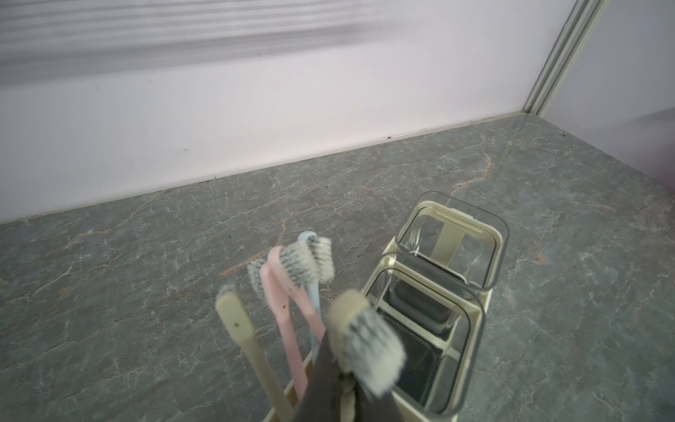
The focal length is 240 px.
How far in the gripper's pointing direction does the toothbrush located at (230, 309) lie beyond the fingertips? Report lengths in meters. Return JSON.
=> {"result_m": 0.011}
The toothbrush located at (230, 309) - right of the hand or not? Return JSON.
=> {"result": false}
